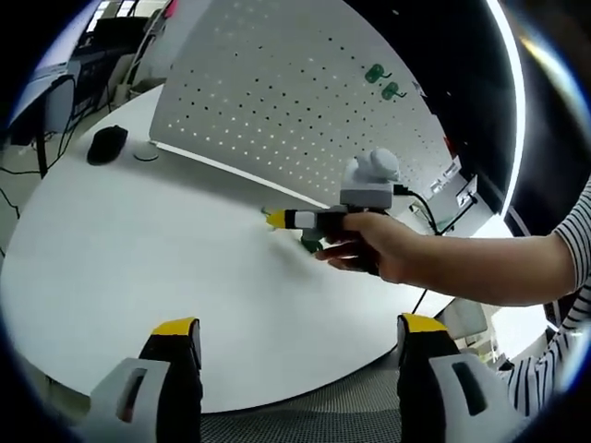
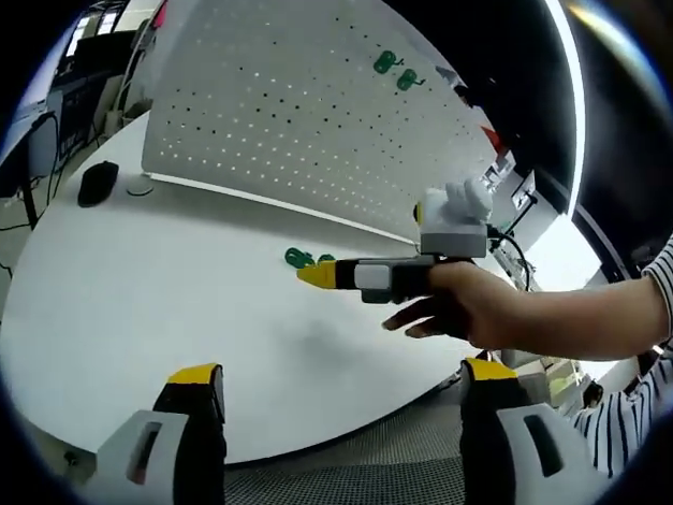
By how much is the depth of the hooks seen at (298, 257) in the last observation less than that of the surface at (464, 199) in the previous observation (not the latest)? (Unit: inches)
50.4
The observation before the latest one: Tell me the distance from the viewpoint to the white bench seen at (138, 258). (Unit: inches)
6.2
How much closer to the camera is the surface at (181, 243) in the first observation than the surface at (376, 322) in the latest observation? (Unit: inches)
4.8
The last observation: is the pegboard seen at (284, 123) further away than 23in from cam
no
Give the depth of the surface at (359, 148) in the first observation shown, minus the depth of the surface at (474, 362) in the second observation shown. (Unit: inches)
11.5
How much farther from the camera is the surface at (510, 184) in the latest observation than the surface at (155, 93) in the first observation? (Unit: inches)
142.7
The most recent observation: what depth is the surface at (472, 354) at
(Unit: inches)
15.8
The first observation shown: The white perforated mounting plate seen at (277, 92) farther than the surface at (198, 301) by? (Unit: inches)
3.3
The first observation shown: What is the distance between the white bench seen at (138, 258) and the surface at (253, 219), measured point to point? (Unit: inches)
7.5
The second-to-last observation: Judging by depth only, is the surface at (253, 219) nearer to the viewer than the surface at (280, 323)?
no
